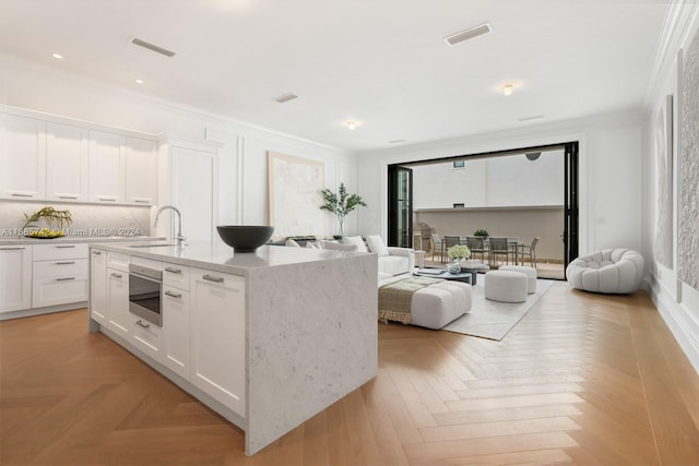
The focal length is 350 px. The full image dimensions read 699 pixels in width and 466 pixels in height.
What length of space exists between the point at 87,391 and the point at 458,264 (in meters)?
4.73

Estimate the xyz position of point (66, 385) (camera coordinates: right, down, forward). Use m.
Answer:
(-1.79, 0.96, 2.21)

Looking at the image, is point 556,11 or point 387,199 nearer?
point 556,11

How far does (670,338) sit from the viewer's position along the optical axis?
3172 mm

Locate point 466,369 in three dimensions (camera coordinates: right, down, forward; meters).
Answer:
(0.83, 0.97, 2.49)

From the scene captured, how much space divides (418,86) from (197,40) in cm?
267

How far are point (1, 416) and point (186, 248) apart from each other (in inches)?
52.1

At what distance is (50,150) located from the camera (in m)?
4.02

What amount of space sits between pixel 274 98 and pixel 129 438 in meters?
4.48

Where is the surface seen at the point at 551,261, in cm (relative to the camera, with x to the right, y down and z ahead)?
(552, 78, 963)

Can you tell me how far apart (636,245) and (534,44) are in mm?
4063

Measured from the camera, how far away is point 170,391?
2133mm

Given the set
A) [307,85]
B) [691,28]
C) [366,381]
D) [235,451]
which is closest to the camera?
[235,451]

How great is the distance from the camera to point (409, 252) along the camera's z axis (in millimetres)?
7242

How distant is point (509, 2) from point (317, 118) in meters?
3.63

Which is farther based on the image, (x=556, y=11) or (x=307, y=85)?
(x=307, y=85)

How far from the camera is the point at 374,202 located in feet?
28.4

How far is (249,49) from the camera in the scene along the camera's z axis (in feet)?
12.0

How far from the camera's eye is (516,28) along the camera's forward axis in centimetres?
327

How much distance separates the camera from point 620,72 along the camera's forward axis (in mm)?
4254

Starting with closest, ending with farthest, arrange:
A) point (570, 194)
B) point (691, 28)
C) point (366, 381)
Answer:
point (366, 381) < point (691, 28) < point (570, 194)

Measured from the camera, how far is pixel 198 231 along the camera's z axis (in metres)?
5.21

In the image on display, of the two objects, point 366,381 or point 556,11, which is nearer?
point 366,381
